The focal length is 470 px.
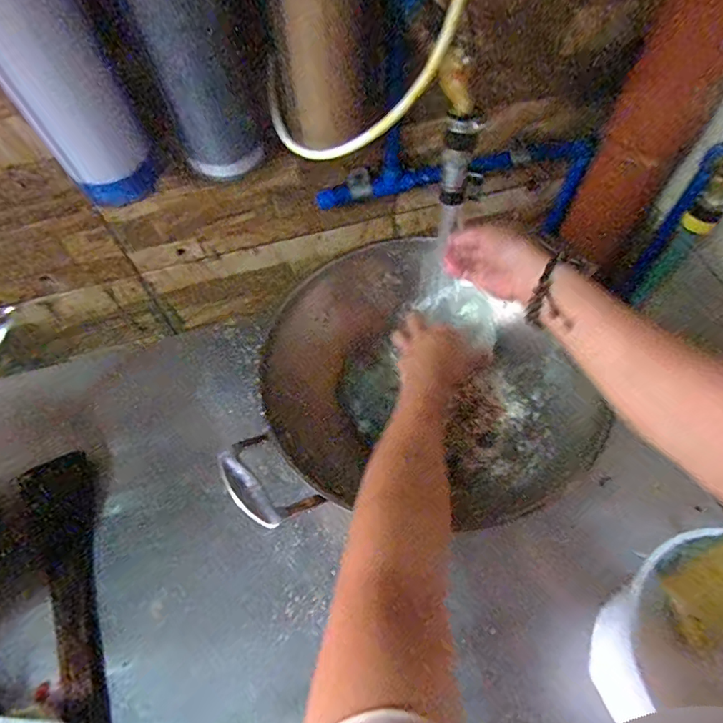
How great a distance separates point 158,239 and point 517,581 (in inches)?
23.57

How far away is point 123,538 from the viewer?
48.6 cm

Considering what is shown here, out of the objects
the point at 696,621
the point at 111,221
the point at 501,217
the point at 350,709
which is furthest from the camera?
the point at 501,217

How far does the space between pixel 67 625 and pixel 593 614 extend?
48.3cm

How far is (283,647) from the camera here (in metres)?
0.420

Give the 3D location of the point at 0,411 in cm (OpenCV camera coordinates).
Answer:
(-41.7, 5.8, 54.2)

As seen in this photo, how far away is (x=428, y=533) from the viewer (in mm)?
312

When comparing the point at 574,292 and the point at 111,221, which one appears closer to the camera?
the point at 574,292

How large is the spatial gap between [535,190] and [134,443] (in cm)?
67.6

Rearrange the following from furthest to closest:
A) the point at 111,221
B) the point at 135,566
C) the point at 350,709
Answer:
the point at 111,221
the point at 135,566
the point at 350,709

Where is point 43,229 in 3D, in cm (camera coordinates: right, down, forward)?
(-40.0, -16.7, 59.0)

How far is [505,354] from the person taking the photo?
565 mm

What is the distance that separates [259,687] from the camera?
1.331ft

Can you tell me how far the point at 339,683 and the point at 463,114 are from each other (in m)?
0.383

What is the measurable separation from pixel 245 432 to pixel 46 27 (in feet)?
1.308

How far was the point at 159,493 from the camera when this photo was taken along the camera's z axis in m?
0.509

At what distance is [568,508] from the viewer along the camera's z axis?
1.511 ft

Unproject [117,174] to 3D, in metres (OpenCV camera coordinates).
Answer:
(-0.247, -0.189, 0.473)

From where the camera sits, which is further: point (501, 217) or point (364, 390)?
point (501, 217)

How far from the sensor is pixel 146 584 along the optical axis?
45.9 centimetres

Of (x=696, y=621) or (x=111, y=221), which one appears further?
(x=111, y=221)

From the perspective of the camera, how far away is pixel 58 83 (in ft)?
1.284

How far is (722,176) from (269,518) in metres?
0.588
